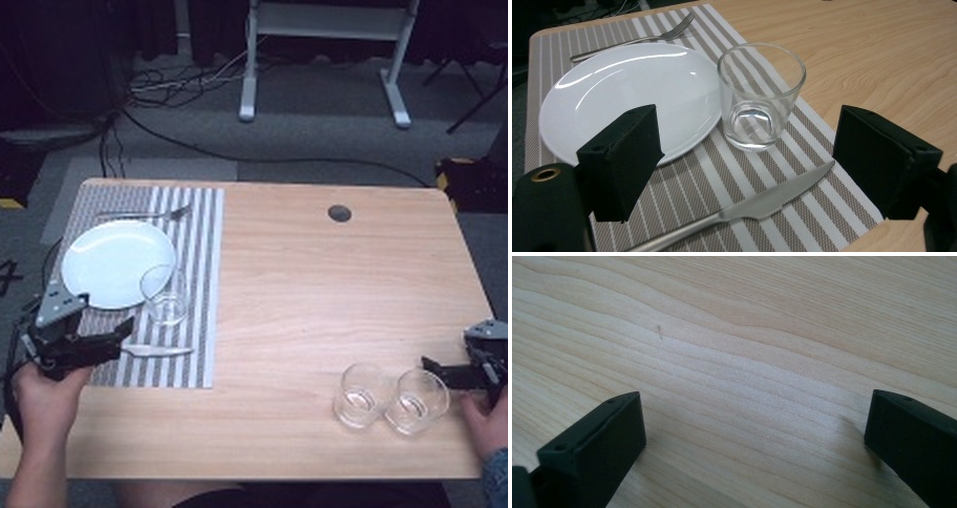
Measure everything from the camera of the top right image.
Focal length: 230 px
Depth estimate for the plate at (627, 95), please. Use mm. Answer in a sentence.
The camera is separated from the plate at (627, 95) by 277 mm.
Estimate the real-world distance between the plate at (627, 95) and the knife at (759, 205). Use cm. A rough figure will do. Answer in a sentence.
The distance of the plate at (627, 95) from the knife at (759, 205) is about 20 cm.
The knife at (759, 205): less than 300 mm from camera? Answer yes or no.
yes
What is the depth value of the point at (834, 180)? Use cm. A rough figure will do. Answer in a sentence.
From the viewpoint of this photo, the point at (834, 180) is 22 cm away.
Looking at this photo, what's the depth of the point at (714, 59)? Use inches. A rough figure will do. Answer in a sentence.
The point at (714, 59) appears at a camera distance of 13 in.
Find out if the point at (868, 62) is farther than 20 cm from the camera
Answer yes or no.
yes
